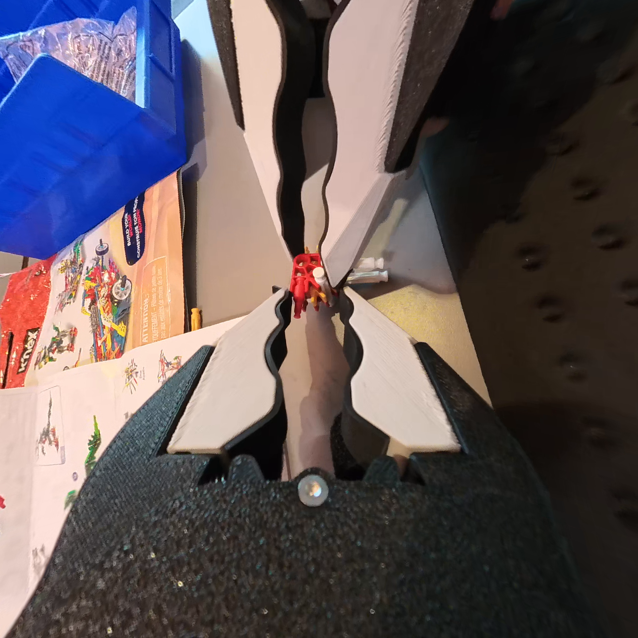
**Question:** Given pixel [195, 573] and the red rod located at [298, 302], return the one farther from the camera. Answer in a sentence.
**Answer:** Of pixel [195, 573] and the red rod located at [298, 302], the more remote from the camera is the red rod located at [298, 302].

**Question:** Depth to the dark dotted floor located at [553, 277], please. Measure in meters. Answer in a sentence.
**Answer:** The dark dotted floor located at [553, 277] is at a depth of 0.103 m.

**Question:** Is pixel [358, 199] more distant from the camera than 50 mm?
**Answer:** Yes

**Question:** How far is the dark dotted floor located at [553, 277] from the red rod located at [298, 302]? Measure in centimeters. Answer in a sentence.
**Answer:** The segment joining the dark dotted floor located at [553, 277] and the red rod located at [298, 302] has a length of 10.6 cm.

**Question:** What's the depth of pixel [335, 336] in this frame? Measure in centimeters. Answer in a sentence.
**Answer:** From the viewpoint of this photo, pixel [335, 336] is 15.8 cm away.

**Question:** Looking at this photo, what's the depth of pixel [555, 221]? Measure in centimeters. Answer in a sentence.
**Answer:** The distance between the lens and pixel [555, 221] is 10.5 cm.

